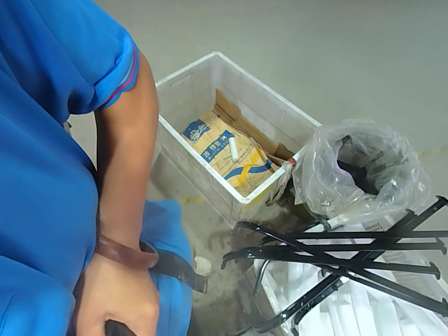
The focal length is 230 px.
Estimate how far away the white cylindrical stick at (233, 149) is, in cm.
154.6
